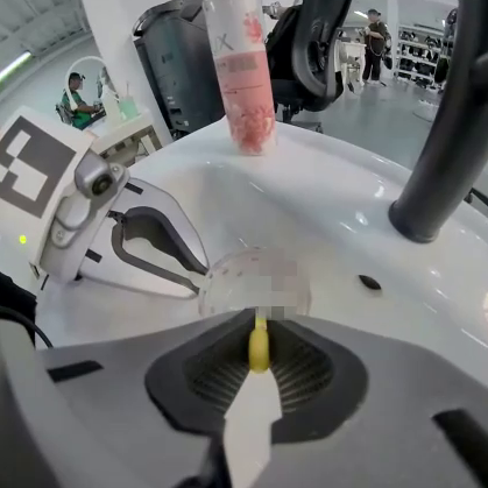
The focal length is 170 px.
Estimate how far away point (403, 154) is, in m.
1.070
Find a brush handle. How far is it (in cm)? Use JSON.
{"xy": [257, 346], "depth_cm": 9.0}
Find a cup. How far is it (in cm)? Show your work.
Position in the image: (231, 282)
Edge pixels: (205, 281), (308, 281)
Span in pixels = 308 - 205 = 103 px
Physical span ≈ 9.5 cm
Depth = focal length * physical span / span in pixels = 170 * 9.5 / 103 = 15.7 cm
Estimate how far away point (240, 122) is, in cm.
18.0
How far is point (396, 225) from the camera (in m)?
0.119
